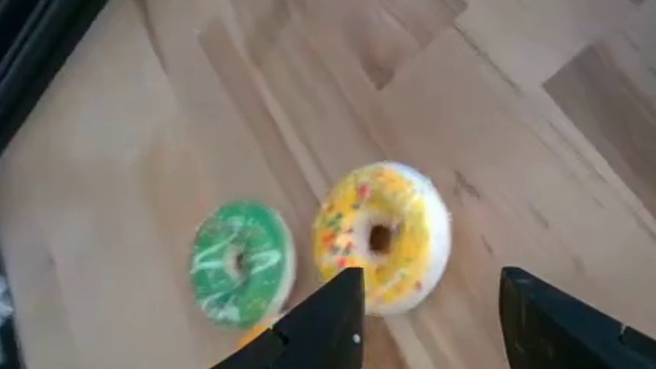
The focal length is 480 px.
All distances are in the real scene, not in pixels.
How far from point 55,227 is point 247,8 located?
0.182 m

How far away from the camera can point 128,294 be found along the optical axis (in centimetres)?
25.3

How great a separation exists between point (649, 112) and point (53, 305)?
31.5 cm

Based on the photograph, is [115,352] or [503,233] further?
[115,352]

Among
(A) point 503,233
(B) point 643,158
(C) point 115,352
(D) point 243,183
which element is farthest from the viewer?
(C) point 115,352

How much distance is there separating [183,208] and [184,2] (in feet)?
0.345

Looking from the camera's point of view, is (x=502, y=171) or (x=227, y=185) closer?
(x=502, y=171)

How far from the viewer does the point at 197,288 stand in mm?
192

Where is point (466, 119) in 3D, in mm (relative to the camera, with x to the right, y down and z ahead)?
(46, -21, 154)

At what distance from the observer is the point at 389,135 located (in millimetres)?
171

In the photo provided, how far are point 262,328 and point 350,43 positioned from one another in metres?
0.113

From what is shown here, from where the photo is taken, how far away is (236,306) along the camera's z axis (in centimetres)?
18.1

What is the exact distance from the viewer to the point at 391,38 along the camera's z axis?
17.6cm

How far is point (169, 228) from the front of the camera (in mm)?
239

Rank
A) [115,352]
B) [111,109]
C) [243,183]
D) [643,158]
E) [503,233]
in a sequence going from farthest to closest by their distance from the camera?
[111,109]
[115,352]
[243,183]
[503,233]
[643,158]

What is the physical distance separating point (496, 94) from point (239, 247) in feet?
0.351

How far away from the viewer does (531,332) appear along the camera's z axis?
0.265 ft

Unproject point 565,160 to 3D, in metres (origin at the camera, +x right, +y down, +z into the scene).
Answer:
(0.070, -0.007, 0.133)

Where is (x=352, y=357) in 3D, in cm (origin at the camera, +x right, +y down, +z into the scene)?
(0.5, 3.2, 8.8)

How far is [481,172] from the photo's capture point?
5.83 inches

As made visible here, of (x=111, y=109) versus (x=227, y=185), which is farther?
(x=111, y=109)

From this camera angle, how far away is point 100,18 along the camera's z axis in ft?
0.998

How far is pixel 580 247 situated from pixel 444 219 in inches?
1.58
